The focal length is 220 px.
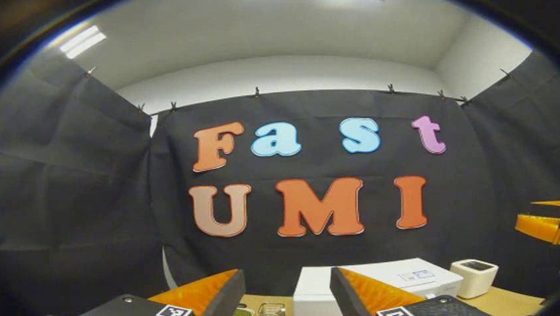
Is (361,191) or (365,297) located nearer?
(365,297)

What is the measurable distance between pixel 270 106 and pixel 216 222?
62.1 centimetres

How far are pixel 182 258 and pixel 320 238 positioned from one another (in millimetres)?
676

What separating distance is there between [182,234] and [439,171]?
1228mm

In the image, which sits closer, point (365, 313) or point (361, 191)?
point (365, 313)

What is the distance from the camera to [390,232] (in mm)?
704

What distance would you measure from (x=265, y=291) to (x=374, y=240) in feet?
1.697

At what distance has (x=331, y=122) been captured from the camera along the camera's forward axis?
87.3 cm

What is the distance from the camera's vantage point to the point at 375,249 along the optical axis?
69.6cm

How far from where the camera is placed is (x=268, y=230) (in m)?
0.786

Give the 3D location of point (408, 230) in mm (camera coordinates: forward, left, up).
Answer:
(686, -523, -313)

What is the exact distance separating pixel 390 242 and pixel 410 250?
9.9 centimetres

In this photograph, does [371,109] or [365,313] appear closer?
[365,313]

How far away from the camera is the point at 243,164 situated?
0.868 metres

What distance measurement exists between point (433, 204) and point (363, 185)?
0.330 m

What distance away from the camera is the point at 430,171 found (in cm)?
73.9

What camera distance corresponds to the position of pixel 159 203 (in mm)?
903

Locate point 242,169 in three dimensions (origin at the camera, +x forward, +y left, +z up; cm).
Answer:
(86.3, 15.4, -5.1)

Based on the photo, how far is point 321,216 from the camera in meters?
0.763

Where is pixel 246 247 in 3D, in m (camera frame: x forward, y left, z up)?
(0.784, 0.141, -0.411)

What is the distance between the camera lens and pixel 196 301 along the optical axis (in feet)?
0.265
